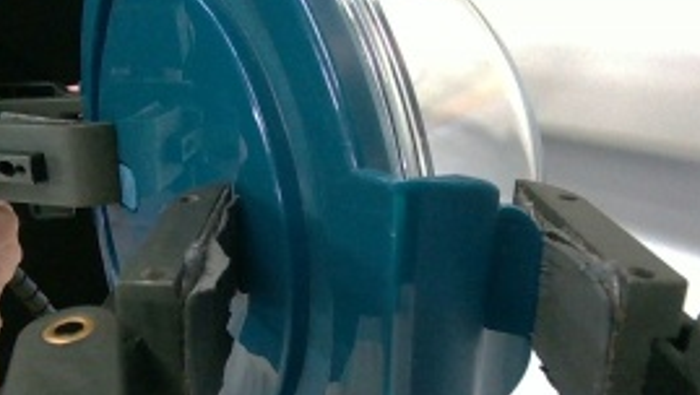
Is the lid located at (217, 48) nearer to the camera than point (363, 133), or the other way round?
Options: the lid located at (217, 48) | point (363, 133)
point (363, 133)

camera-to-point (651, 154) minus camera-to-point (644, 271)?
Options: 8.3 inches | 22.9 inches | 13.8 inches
8.3 inches

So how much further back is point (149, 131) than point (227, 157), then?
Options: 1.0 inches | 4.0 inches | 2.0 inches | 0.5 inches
2.0 inches

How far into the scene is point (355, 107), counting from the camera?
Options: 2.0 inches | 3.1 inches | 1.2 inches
3.1 inches

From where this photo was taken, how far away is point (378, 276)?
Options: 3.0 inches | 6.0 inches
3.0 inches

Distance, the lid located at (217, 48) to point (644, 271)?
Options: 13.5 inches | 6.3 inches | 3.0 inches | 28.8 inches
3.0 inches

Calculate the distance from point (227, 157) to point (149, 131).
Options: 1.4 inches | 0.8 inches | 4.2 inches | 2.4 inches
2.4 inches

